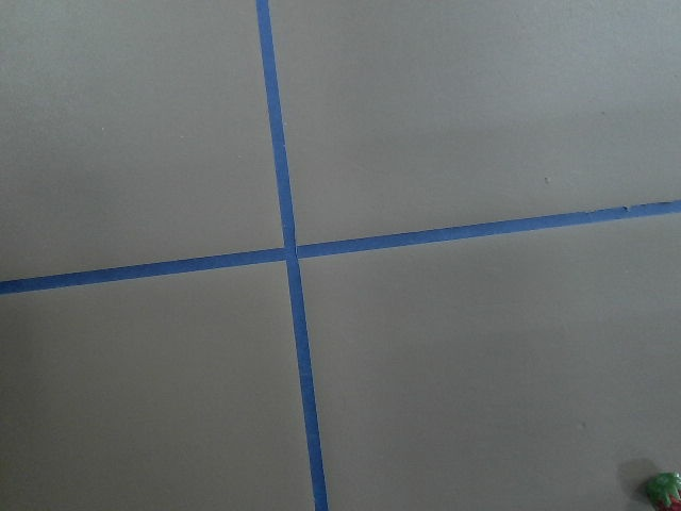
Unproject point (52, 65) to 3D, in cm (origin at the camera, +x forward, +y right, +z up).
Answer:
(38.3, -22.4, 15.0)

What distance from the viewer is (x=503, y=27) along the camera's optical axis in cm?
39.5

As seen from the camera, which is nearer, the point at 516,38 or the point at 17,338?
the point at 17,338

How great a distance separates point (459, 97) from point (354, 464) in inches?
11.60

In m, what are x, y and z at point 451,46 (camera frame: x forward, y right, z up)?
(0.393, 0.088, 0.168)

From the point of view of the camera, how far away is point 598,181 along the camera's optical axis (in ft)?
1.280

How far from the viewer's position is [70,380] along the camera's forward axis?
370 millimetres

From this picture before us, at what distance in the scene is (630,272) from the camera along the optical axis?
387mm

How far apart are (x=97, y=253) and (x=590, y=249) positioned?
380 millimetres

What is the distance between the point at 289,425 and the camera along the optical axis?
0.373 meters

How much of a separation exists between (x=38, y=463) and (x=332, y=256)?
26.7 centimetres

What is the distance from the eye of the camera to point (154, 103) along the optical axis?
0.383 metres

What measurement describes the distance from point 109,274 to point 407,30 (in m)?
0.299

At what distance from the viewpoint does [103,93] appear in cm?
38.3

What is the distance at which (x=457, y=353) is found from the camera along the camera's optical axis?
37.9 centimetres

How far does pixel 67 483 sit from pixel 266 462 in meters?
0.148

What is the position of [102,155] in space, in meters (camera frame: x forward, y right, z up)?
(0.380, -0.183, 0.079)

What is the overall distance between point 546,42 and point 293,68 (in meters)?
0.203

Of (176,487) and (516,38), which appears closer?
(176,487)

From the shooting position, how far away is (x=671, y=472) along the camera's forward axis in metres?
0.379
